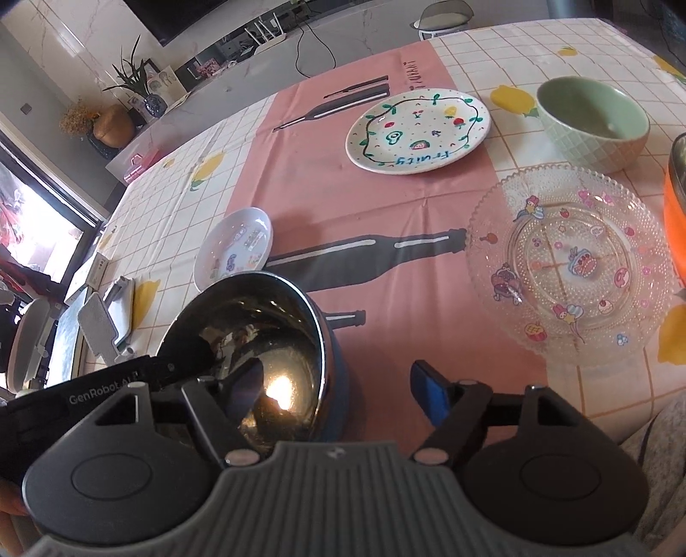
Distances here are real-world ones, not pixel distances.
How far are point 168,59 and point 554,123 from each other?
91.22 inches

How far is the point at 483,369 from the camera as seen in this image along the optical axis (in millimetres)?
168

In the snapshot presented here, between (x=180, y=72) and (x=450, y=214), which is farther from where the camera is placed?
(x=180, y=72)

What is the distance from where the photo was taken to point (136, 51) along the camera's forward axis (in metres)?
1.37

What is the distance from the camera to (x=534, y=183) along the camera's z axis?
198 mm

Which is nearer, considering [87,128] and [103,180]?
[87,128]

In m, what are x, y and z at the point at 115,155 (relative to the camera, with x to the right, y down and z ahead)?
(-1.782, -1.067, 1.954)

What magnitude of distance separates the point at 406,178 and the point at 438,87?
0.546ft

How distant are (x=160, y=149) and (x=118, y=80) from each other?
2.240 ft

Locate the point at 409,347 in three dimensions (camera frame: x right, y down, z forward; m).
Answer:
(0.044, 0.037, 0.195)

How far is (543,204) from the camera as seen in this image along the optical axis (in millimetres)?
191

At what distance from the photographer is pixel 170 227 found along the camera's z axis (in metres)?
0.43

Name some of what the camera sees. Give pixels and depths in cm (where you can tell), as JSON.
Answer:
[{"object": "clear glass plate", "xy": [570, 261]}, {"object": "green bowl", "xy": [592, 120]}, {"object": "grey phone stand", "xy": [99, 326], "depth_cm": 31.6}, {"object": "orange bowl", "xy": [675, 214]}]

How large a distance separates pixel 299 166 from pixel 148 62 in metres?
2.18

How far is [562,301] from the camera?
6.28 inches

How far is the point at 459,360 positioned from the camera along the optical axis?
0.18m

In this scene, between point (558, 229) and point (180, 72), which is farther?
point (180, 72)

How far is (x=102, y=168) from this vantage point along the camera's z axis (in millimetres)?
2049
